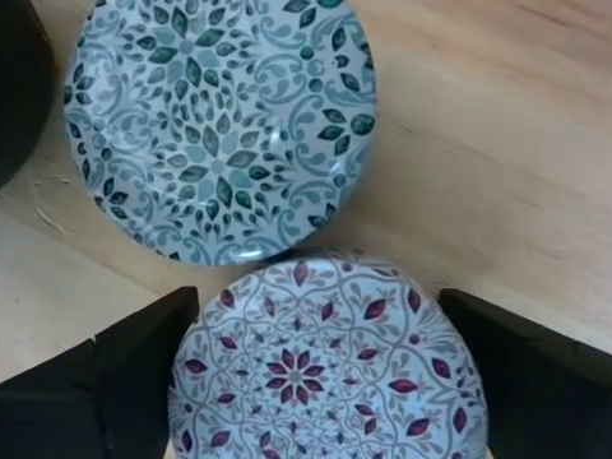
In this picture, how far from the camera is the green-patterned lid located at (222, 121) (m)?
Somewhere near 0.08 m.
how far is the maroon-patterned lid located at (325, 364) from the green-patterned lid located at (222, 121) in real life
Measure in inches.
It comes to 2 in.
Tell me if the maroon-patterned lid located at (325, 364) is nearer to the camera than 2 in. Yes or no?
No.
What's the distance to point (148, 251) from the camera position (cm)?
I'd say 11 cm.
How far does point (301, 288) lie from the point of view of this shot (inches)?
That's 3 in.
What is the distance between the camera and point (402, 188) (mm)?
Roughly 107 mm from the viewpoint.
